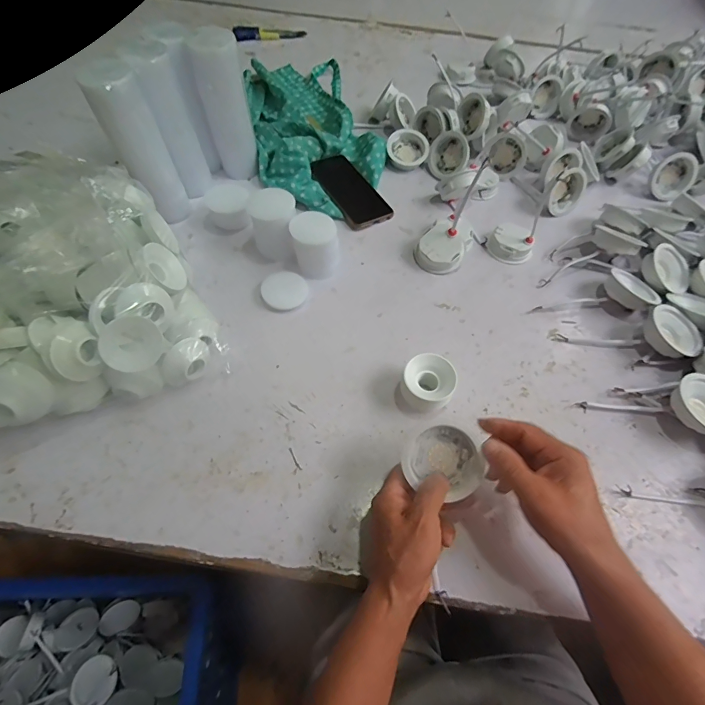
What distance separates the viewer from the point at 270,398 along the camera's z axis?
45.3 cm

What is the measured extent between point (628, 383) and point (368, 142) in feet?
1.752

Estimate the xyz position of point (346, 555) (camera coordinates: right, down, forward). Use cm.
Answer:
(-0.5, 19.2, 37.4)

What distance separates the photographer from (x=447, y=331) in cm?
51.5

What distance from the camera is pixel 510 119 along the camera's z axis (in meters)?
0.701

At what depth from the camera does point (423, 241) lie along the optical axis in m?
0.562

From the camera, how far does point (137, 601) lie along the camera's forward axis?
814 millimetres

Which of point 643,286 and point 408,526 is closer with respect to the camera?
point 408,526

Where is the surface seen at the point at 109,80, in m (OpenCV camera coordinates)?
(-0.264, -0.296, 0.431)

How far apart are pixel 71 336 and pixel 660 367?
66.8 cm

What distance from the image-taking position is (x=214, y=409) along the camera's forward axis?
17.46 inches

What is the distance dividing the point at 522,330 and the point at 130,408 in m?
0.485

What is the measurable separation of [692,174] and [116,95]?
0.868 meters

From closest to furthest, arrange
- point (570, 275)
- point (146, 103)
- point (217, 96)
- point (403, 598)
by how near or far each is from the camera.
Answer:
1. point (403, 598)
2. point (146, 103)
3. point (217, 96)
4. point (570, 275)

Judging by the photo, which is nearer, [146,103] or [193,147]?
[146,103]

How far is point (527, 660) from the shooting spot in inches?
18.85

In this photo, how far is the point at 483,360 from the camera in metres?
0.495

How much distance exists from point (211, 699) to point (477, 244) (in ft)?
3.112

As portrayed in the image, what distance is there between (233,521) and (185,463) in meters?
0.080

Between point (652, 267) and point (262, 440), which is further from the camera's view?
point (652, 267)

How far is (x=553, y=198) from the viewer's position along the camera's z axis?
0.651 meters

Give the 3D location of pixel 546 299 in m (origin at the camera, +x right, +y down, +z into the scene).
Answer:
(0.267, -0.073, 0.547)

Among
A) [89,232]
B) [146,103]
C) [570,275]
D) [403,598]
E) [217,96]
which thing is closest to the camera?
[403,598]
